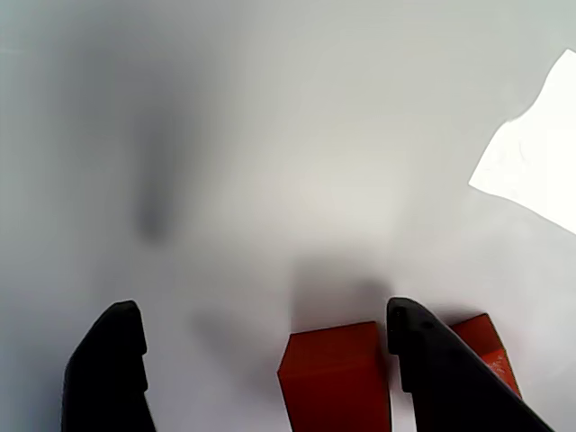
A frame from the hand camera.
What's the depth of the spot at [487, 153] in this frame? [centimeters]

11.9 cm

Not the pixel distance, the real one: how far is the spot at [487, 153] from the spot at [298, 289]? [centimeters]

6.0 cm

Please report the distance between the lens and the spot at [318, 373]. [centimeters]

10.5 cm

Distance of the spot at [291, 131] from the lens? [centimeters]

12.2 cm

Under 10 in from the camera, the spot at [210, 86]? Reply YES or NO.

YES

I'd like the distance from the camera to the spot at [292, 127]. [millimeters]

122 mm

